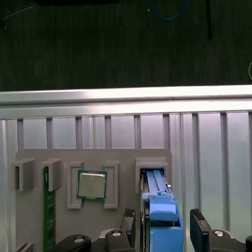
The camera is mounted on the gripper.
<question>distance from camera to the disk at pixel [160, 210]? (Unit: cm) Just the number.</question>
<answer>12.9</answer>
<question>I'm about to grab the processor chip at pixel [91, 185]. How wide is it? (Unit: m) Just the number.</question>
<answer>0.035</answer>
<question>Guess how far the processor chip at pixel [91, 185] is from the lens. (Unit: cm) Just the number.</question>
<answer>26.0</answer>
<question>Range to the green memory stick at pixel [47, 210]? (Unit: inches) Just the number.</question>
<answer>9.9</answer>
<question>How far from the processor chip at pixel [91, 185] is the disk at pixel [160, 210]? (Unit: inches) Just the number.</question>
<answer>6.1</answer>
